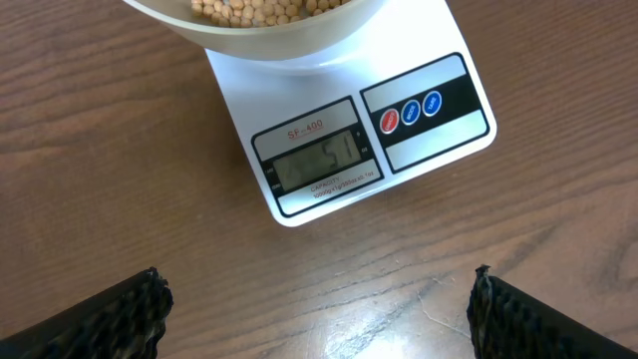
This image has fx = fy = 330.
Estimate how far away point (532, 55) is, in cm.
21.8
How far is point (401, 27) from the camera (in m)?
0.199
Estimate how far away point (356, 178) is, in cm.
20.0
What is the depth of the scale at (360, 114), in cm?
20.2
